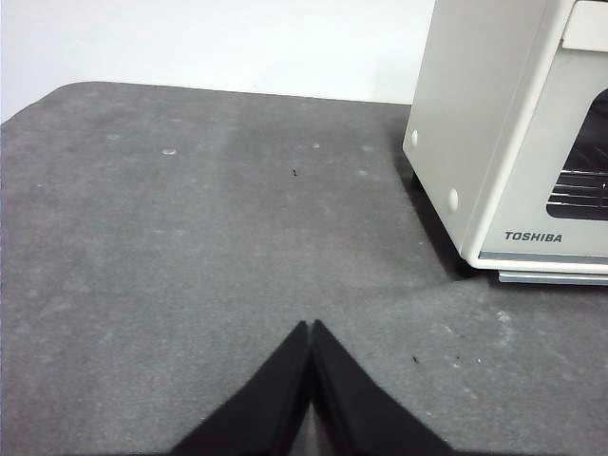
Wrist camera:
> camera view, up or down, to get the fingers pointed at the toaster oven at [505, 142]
Up
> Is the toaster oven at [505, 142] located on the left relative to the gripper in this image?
Nope
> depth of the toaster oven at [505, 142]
26.3 centimeters
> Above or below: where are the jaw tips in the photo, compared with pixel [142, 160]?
Below
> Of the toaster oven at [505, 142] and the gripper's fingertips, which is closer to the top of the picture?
The toaster oven at [505, 142]
